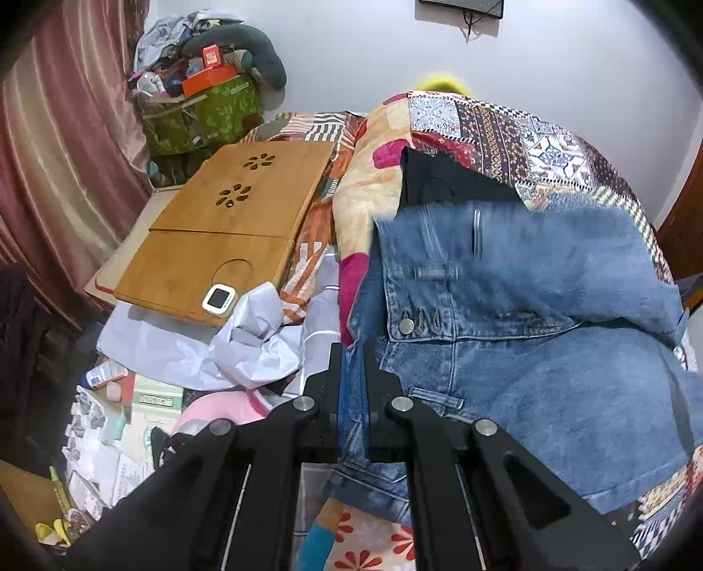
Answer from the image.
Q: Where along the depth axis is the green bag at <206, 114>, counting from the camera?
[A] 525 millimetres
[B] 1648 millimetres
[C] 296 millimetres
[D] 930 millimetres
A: D
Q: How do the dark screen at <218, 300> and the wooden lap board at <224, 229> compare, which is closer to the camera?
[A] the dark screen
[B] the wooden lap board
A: A
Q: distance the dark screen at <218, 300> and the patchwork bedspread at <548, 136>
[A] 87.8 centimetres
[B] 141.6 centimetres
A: A
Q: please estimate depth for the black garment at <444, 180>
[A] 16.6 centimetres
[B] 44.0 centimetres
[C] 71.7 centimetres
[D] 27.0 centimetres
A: B
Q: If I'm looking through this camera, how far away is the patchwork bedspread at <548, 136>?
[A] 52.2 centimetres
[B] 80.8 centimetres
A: A
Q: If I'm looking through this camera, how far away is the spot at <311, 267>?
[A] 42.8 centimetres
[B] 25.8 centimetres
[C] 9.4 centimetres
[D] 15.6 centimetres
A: A
